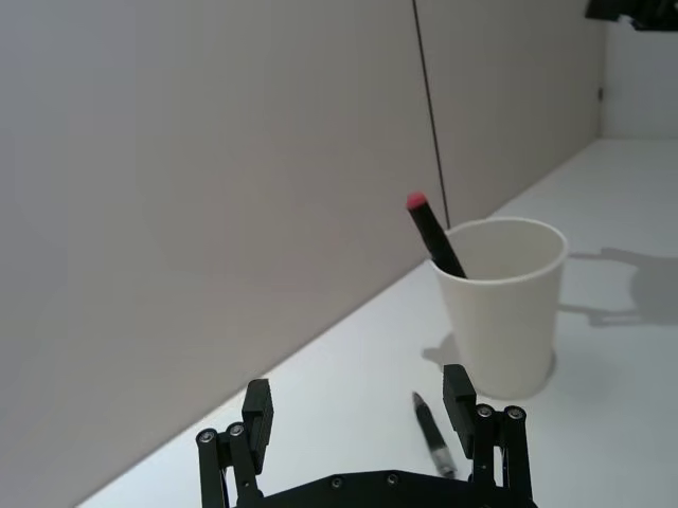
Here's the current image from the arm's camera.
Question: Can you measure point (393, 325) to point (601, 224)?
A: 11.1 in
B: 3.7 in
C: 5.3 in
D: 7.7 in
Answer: A

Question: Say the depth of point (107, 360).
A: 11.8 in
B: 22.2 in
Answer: A

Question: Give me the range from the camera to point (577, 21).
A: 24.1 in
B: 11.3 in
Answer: A

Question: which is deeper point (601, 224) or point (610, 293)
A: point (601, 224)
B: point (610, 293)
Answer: A

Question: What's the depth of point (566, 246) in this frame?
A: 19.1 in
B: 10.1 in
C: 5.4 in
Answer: B

